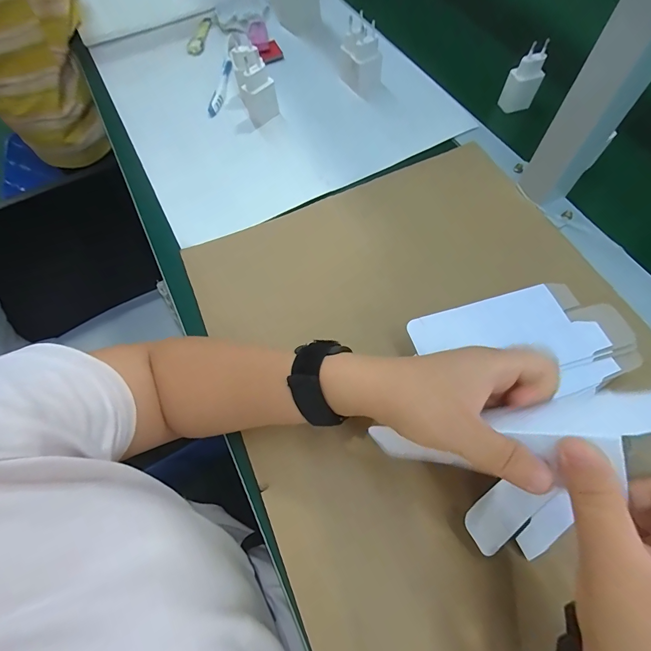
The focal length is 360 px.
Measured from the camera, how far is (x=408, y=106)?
56.3cm

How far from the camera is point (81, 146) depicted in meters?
0.67

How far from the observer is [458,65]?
1.55 metres

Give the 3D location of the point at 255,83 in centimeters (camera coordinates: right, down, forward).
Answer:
(-9.0, -30.7, 45.7)

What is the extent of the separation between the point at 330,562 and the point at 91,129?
2.632 ft

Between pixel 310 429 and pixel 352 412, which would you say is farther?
pixel 310 429

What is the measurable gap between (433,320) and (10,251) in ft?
2.46

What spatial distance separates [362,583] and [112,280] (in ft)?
2.55

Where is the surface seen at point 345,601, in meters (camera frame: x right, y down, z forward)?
(0.015, 0.212, 0.276)

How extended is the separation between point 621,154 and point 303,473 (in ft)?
2.57

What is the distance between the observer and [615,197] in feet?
2.21

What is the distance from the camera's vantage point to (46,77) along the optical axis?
1.973ft

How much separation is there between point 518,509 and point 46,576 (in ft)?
0.94

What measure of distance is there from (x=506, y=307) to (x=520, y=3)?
1717 millimetres

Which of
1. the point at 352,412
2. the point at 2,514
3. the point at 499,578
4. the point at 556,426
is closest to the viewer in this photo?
the point at 2,514

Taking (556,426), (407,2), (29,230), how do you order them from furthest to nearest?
(407,2), (29,230), (556,426)

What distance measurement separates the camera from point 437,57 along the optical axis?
1.51m

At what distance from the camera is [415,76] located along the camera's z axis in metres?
0.53

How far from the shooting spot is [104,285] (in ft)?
2.59

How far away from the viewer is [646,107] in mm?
613

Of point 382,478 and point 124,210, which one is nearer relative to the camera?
point 382,478

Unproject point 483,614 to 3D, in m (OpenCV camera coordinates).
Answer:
(0.114, 0.208, 0.258)
